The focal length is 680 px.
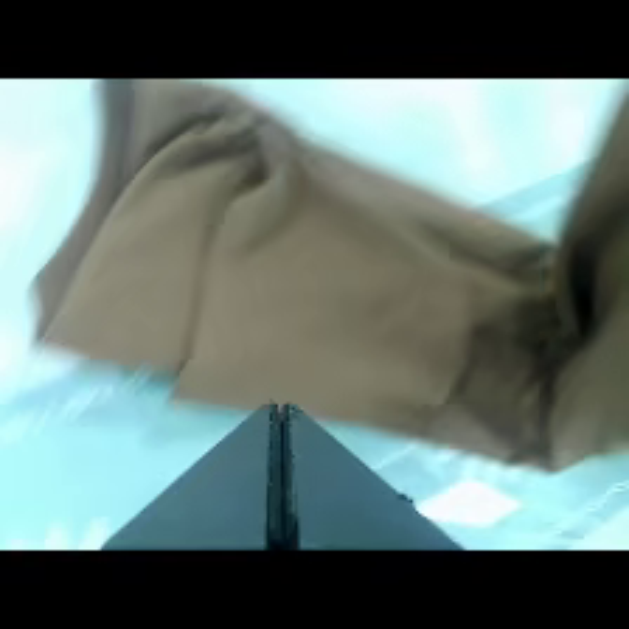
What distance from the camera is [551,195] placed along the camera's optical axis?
48.9 centimetres

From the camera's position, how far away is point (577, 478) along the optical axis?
1.640 feet

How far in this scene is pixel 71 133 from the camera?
352mm

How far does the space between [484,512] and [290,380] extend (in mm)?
176

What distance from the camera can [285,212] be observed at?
0.405 m

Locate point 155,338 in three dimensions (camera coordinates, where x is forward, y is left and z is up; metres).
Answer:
(0.372, 0.076, -0.007)

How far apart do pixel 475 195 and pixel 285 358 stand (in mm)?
179

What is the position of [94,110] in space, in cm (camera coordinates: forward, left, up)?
(35.6, 10.5, 11.3)

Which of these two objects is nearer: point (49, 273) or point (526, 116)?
point (49, 273)

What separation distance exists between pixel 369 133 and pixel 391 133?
0.055 ft

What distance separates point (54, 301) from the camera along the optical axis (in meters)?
0.350

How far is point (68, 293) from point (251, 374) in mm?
112

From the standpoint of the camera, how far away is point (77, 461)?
0.355 metres

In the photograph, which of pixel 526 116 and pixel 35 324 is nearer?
pixel 35 324

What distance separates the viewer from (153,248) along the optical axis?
1.224ft

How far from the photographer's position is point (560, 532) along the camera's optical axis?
495 millimetres

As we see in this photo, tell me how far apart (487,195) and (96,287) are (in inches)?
10.63

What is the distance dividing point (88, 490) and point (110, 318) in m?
0.092

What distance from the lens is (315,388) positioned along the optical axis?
0.411 metres

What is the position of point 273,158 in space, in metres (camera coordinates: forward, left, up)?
(0.400, 0.011, 0.099)
